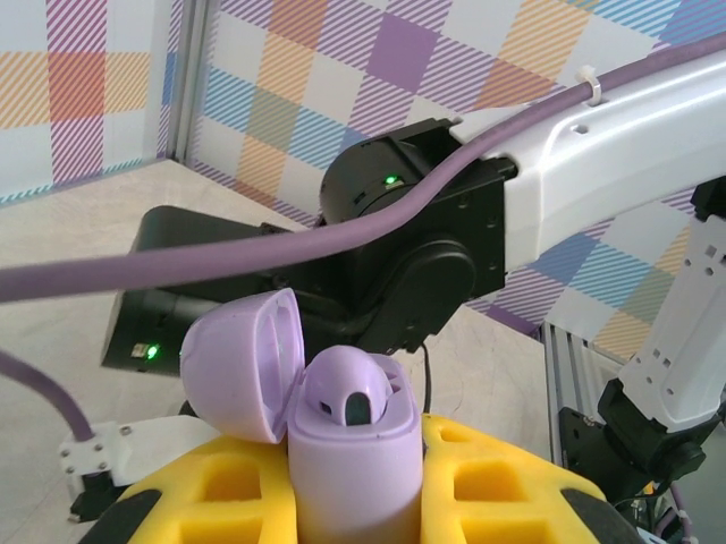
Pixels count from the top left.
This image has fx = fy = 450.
Depth estimate for the spot at pixel <472, 435>, please. approximately 7.4cm
Depth estimate for the spot at pixel <445, 298>, please. approximately 17.0cm
Depth estimate for the spot at pixel <124, 135>, please. approximately 71.3cm
Depth estimate for the spot at pixel <339, 411>, please. approximately 6.1cm
Depth estimate for the spot at pixel <123, 129>, please. approximately 70.6cm
